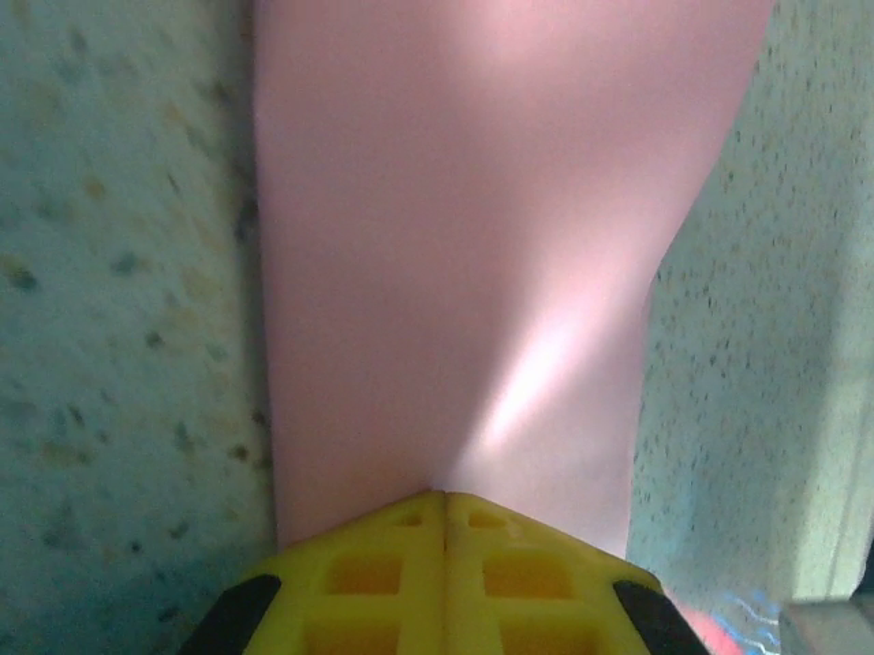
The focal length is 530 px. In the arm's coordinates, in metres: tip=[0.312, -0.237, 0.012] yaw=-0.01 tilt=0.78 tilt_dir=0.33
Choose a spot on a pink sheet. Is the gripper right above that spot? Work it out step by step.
Pink sheet: pixel (484, 169)
Where the gripper would land: (435, 516)
Gap right in the image ≈ 0.014 m
Gap up in the image ≈ 0.060 m
Image right, in the arm's axes = (cos(yaw), sin(yaw)) = (cos(-0.01), sin(-0.01)) = (1.000, -0.010)
Image up, in the arm's axes = (-sin(yaw), cos(yaw)) = (0.010, 1.000)
Move = gap right × image right + gap up × image up = 0.014 × (1.000, -0.010) + 0.060 × (0.010, 1.000) = (0.015, 0.060) m
Goal = tip + move = (0.312, -0.237) + (0.015, 0.060) = (0.327, -0.177) m
Length of the move = √(0.015² + 0.060²) = 0.062 m
Lined up (within 0.02 m)? 0.062 ≥ 0.02, so no
